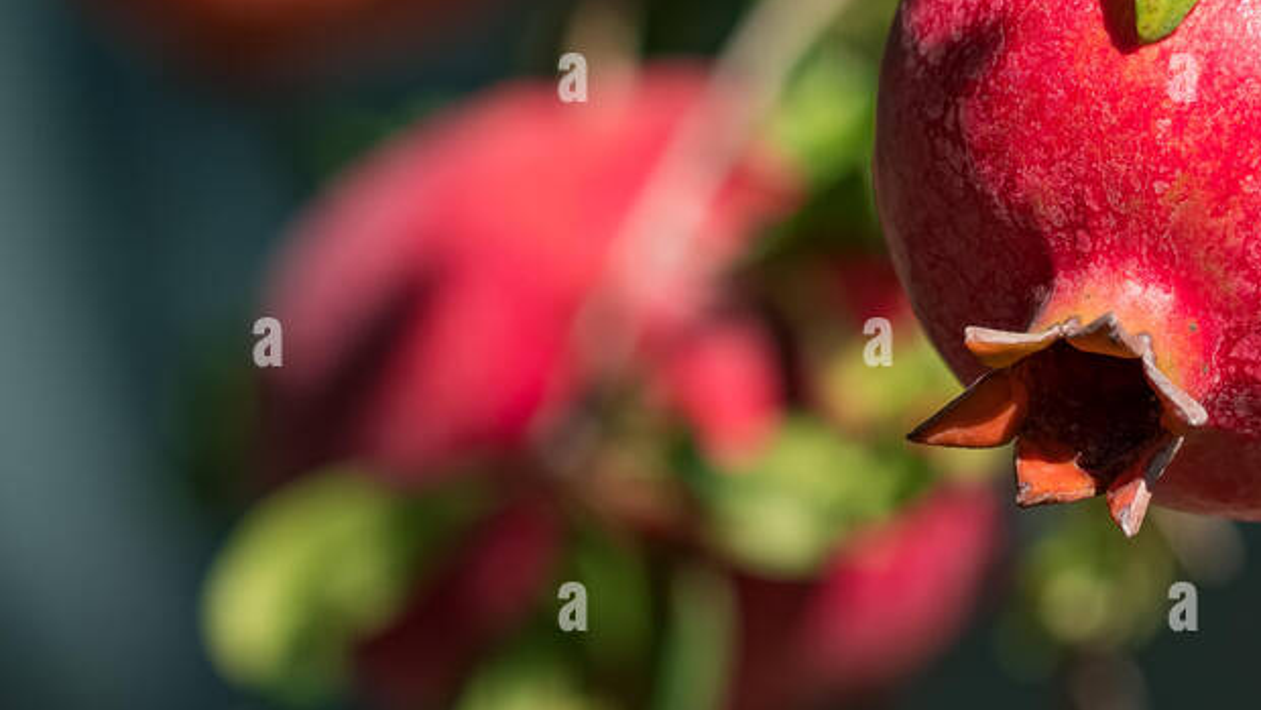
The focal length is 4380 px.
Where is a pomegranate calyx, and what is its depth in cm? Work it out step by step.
Location: (1070, 416)
Edges: (958, 391), (1182, 438)
Size in pixels = √((1182 - 958)² + (438 - 391)²) = 229 px
True size ≈ 2.8 cm
Depth = focal length · true size / size in pixels = 4380 · 2.8 / 229 = 53.6 cm
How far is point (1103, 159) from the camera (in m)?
0.532
